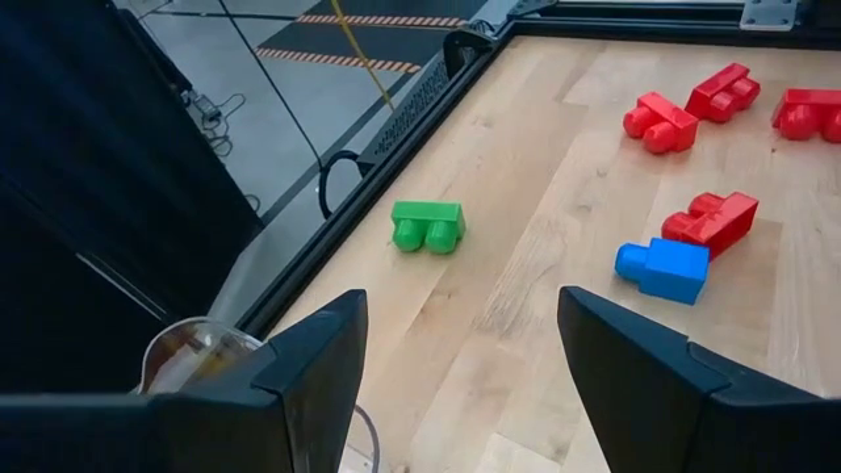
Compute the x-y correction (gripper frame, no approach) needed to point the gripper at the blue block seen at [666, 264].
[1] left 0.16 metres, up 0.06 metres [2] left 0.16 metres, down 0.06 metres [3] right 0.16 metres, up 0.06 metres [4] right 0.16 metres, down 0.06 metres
[4]
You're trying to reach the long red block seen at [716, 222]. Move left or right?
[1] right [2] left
[1]
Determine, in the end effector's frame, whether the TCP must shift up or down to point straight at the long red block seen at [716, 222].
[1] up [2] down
[2]
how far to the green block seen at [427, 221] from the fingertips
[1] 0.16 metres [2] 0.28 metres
[2]
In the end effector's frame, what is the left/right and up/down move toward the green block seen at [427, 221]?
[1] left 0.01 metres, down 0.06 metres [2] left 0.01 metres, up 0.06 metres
[1]
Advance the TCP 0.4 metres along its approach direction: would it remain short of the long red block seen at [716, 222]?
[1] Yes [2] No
[2]
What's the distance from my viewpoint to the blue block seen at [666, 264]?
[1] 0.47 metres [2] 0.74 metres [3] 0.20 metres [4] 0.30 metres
[4]
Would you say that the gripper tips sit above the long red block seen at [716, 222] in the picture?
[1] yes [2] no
[2]
